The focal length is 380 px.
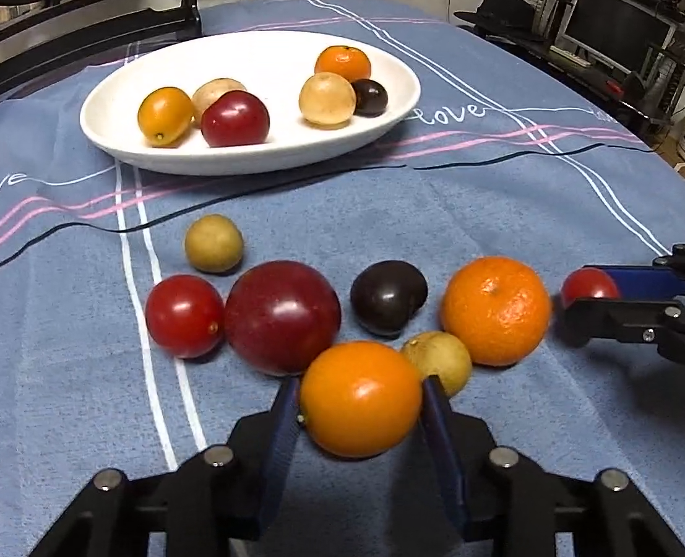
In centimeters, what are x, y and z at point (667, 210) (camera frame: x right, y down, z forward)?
(29.8, -6.6, 25.0)

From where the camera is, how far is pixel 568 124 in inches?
12.13

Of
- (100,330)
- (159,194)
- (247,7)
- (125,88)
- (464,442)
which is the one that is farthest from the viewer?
(247,7)

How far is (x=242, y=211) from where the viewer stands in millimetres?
194

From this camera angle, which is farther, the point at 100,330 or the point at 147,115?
the point at 147,115

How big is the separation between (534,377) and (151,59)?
380mm

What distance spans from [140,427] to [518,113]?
1.207 feet

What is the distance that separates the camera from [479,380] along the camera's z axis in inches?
5.62

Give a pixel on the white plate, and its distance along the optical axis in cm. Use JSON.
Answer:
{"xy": [248, 158], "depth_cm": 17.6}

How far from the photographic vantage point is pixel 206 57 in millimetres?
307

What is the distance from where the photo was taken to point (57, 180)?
20.7 cm

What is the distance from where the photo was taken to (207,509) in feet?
0.197

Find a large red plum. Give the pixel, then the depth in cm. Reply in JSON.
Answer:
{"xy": [282, 315], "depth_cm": 11.8}

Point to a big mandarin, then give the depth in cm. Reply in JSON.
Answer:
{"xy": [495, 309], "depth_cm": 13.1}

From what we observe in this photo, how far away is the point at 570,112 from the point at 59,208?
0.463 metres

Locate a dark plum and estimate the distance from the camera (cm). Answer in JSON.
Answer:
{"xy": [387, 297], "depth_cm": 14.2}

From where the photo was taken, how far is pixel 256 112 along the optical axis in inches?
7.64

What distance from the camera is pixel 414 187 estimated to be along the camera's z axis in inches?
8.28

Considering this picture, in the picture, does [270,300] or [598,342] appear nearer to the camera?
[270,300]

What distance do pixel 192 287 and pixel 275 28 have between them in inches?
16.95

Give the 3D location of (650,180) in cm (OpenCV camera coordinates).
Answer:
(30.2, -10.0, 27.5)
